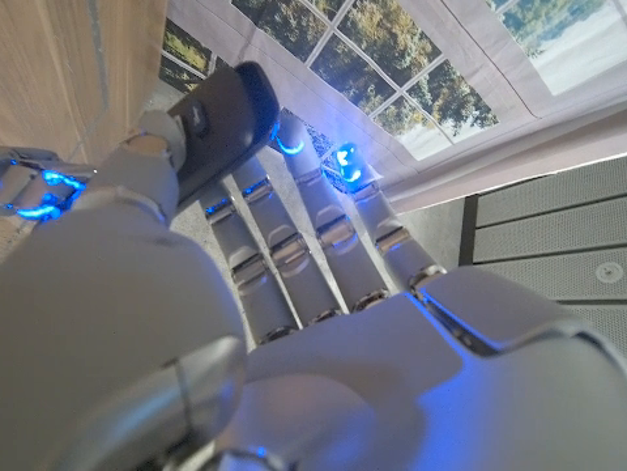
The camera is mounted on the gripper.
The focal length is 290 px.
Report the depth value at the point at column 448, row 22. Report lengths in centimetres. That's 52 cm.
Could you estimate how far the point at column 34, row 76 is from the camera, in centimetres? About 36 cm from the camera.
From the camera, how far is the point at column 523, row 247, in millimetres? Close to 1306 mm.
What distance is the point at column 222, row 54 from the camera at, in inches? Roughly 30 in.
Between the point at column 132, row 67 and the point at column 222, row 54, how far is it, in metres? ~0.21 m
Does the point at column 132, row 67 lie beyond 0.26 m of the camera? Yep
